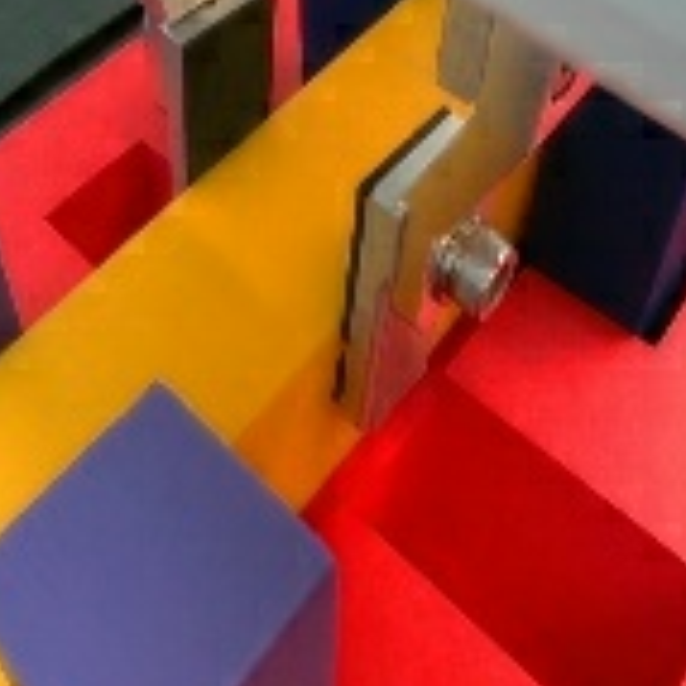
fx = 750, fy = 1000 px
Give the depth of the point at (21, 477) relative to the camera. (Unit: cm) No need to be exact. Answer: It's 10 cm away.
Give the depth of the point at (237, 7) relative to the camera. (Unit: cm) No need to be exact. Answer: It's 13 cm away.
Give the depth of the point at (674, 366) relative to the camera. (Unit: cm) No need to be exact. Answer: It's 17 cm away.
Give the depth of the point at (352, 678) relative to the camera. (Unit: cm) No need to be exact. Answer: It's 13 cm away.
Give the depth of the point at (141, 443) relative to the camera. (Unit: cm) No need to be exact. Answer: It's 8 cm away.
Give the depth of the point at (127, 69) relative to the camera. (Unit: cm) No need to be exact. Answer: It's 23 cm away.
